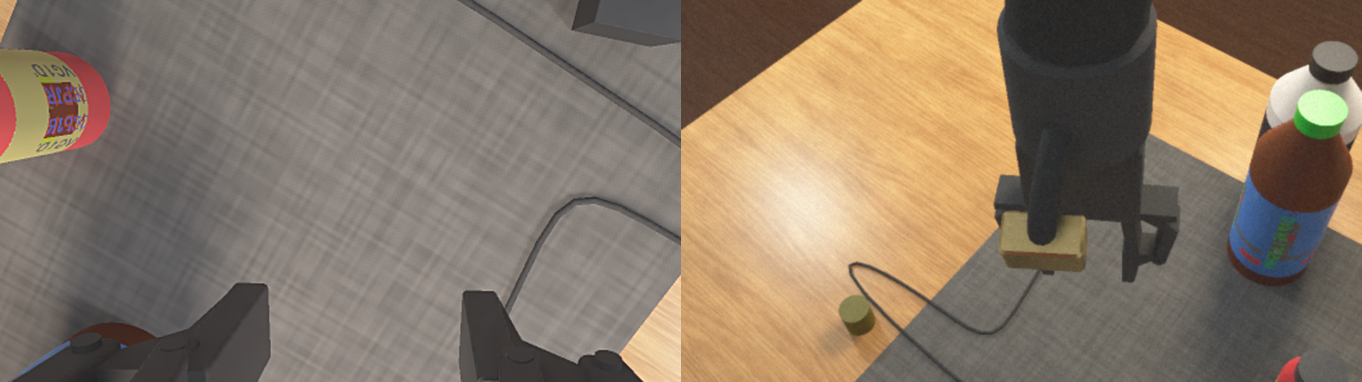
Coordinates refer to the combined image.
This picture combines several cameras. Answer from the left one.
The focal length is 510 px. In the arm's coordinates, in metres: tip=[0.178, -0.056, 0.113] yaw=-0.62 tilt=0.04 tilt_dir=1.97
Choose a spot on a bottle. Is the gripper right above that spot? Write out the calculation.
Bottle: pixel (25, 104)
Where the gripper would land: (402, 204)
Offset right in the image ≈ -0.129 m
Offset up in the image ≈ 0.042 m
Image right, in the arm's axes = (cos(yaw), sin(yaw)) = (cos(-0.62), sin(-0.62)) = (0.814, -0.581)
Image up, in the arm's axes = (-sin(yaw), cos(yaw)) = (0.581, 0.814)
Move = offset right * image right + offset up * image up = -0.129 * (0.814, -0.581) + 0.042 * (0.581, 0.814) = (-0.081, 0.109) m
Target = tip + move = (0.178, -0.056) + (-0.081, 0.109) = (0.097, 0.053) m
Distance to move = sqrt((-0.081)^2 + 0.109^2) = 0.136 m
Lined up (within 0.02 m)? 0.136 >= 0.02, so no
